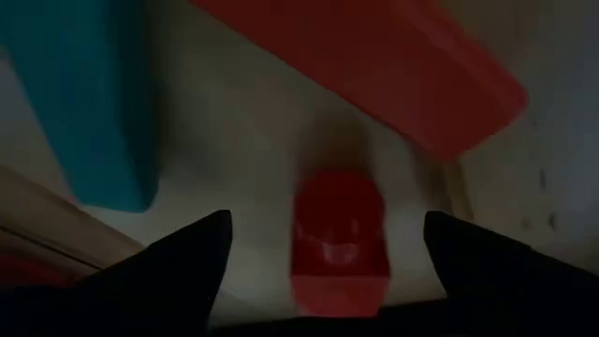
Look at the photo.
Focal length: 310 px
The left/right displacement of the blue block at 73,40 relative to the tool tip is 5.4cm to the left.
The sideways correction needed to align the end effector with the red block at 340,262 is 0.1cm to the right.
